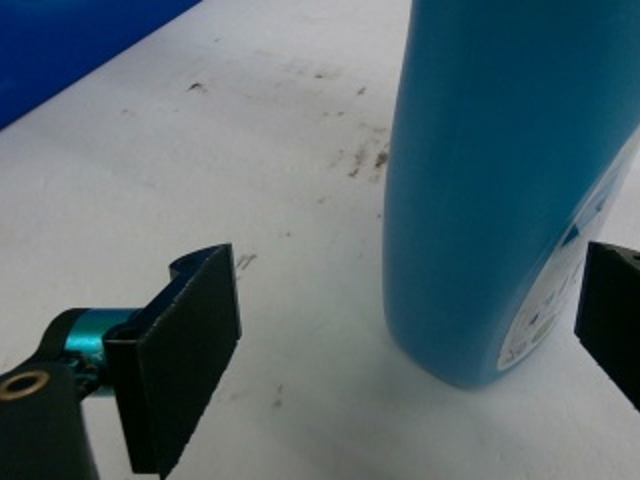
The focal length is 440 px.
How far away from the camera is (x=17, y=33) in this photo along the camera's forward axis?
0.261 meters

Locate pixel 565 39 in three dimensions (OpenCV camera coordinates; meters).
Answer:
(0.034, -0.028, 0.057)

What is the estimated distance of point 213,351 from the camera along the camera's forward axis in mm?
91

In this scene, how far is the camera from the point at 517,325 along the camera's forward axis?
10.6 centimetres

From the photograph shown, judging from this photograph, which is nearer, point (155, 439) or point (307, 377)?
point (155, 439)

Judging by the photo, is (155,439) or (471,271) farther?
(471,271)

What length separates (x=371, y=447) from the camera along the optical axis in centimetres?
13.2

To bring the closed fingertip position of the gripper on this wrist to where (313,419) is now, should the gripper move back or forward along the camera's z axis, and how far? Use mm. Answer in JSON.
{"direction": "forward", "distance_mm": 29}

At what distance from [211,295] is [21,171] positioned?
21.1 cm

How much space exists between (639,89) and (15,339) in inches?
8.30

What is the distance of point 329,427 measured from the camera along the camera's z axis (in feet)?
0.452

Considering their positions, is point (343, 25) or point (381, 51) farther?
point (343, 25)

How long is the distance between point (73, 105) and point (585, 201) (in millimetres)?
296

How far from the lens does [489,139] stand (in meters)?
0.072

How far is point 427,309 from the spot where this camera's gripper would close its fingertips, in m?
0.014

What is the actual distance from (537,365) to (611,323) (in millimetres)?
59

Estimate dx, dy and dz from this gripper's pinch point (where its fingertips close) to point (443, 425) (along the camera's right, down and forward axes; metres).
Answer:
(0.019, 0.051, 0.021)

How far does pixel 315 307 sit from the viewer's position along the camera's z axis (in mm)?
166

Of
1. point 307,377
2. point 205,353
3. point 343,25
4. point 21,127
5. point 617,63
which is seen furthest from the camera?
point 343,25

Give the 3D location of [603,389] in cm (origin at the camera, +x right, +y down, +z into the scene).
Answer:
(9.0, 4.8, 13.0)

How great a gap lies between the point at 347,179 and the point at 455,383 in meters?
0.108

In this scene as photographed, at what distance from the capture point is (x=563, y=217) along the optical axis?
0.258 ft

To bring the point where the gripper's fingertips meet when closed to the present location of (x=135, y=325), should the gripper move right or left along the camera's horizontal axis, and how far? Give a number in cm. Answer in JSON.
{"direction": "left", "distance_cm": 4.9}

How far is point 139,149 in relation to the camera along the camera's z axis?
0.800 feet

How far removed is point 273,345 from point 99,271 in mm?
87

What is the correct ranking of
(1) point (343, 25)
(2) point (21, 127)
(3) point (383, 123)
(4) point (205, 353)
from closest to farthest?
(4) point (205, 353)
(3) point (383, 123)
(2) point (21, 127)
(1) point (343, 25)

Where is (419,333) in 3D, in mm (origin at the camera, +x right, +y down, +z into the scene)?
(29, 27, 122)
